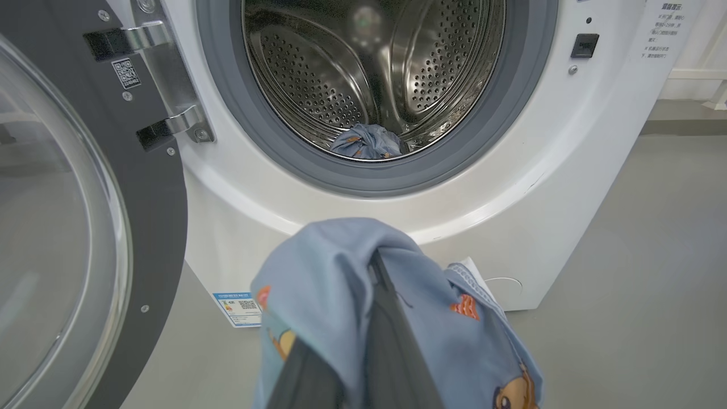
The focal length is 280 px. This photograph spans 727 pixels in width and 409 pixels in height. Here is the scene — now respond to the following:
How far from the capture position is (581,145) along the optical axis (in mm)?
286

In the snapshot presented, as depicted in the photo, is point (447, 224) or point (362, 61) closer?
point (447, 224)

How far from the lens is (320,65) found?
1.817 feet

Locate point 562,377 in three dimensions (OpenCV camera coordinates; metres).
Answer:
(0.305, 0.277, 0.408)

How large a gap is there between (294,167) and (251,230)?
98mm

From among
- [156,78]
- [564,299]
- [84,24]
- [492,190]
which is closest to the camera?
[84,24]

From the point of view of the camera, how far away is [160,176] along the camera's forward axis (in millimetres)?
229

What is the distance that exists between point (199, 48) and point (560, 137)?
1.195 feet

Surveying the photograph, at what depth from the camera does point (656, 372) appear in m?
0.397

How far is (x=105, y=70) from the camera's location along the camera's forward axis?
181 mm

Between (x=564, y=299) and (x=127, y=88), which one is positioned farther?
(x=564, y=299)

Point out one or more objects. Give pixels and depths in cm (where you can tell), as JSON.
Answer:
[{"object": "blue garment", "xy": [330, 273]}, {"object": "gasket", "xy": [363, 178], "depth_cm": 33.0}, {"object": "door", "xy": [153, 187], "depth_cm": 22.3}, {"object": "drum", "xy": [368, 69], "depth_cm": 55.6}]

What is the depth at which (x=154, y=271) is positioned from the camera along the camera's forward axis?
234mm

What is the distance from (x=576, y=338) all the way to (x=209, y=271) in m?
0.590

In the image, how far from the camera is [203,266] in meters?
0.373

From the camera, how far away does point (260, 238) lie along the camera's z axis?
0.349m

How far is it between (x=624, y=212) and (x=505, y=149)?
64.2cm

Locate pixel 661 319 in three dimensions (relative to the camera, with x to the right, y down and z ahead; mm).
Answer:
(533, 220, 463)
